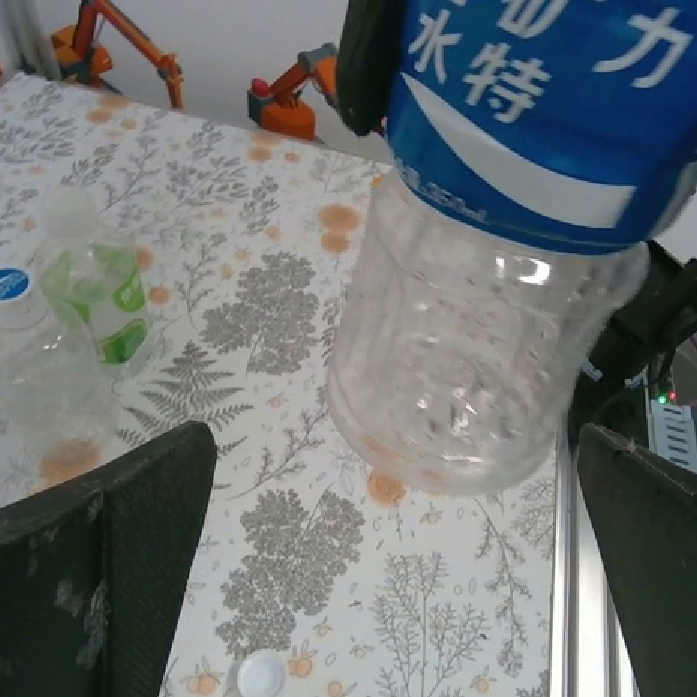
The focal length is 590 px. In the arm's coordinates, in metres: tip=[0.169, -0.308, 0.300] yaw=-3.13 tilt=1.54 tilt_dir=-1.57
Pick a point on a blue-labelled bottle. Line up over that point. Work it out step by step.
Blue-labelled bottle: at (555, 126)
Where the gripper would land: (393, 434)
Offset right in the picture ≈ 0.014 m
Offset up in the picture ≈ 0.002 m
Picture right, in the arm's axes = (cos(yaw), sin(yaw)) = (cos(-3.13), sin(-3.13)) = (-1.000, -0.012)
Picture up, in the arm's axes = (-sin(yaw), cos(yaw)) = (0.012, -1.000)
Move = offset right * picture right + offset up * picture up = 0.014 * (-1.000, -0.012) + 0.002 * (0.012, -1.000) = (-0.014, -0.002) m
Target = tip + move = (0.169, -0.308) + (-0.014, -0.002) = (0.155, -0.310) m
Length of the move = sqrt((-0.014)^2 + (-0.002)^2) = 0.014 m
Lined up to begin with (within 0.02 m)? 0.014 < 0.02, so yes
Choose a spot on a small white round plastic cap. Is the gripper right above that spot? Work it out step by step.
Small white round plastic cap: at (69, 213)
Where the gripper would land: (393, 434)
Offset right in the picture ≈ -0.200 m
Offset up in the picture ≈ 0.234 m
Picture right, in the arm's axes = (cos(yaw), sin(yaw)) = (cos(-3.13), sin(-3.13)) = (-1.000, -0.012)
Picture up, in the arm's axes = (-sin(yaw), cos(yaw)) = (0.012, -1.000)
Move = offset right * picture right + offset up * picture up = -0.200 * (-1.000, -0.012) + 0.234 * (0.012, -1.000) = (0.203, -0.232) m
Target = tip + move = (0.169, -0.308) + (0.203, -0.232) = (0.372, -0.540) m
Length of the move = sqrt(0.203^2 + (-0.232)^2) = 0.308 m
Lined up (within 0.02 m)? 0.308 >= 0.02, so no
